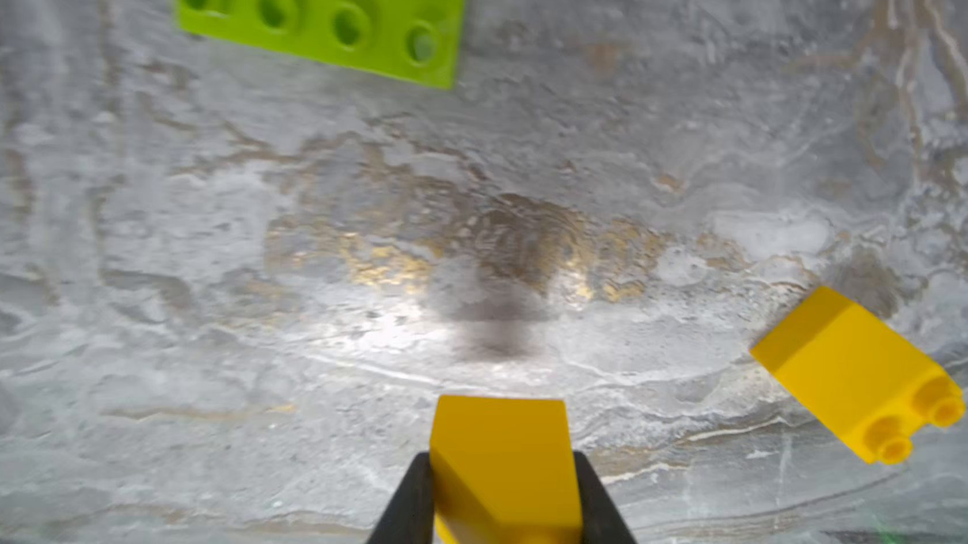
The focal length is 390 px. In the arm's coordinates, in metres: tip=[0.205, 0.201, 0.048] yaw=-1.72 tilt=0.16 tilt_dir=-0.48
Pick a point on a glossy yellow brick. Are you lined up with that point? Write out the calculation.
Glossy yellow brick: at (498, 432)
Where the gripper would land: (506, 476)
Offset right in the picture ≈ -0.002 m
Offset up in the picture ≈ 0.016 m
Picture right, in the arm's axes = (cos(yaw), sin(yaw)) = (cos(-1.72), sin(-1.72)) = (-0.149, -0.989)
Picture up, in the arm's axes = (-sin(yaw), cos(yaw)) = (0.989, -0.149)
Move = offset right × picture right + offset up × picture up = -0.002 × (-0.149, -0.989) + 0.016 × (0.989, -0.149) = (0.016, 0.000) m
Goal = tip + move = (0.205, 0.201) + (0.016, 0.000) = (0.221, 0.201) m
Distance to move = √(0.016² + 0.000²) = 0.016 m
Lined up (within 0.02 m)? 0.016 < 0.02, so yes
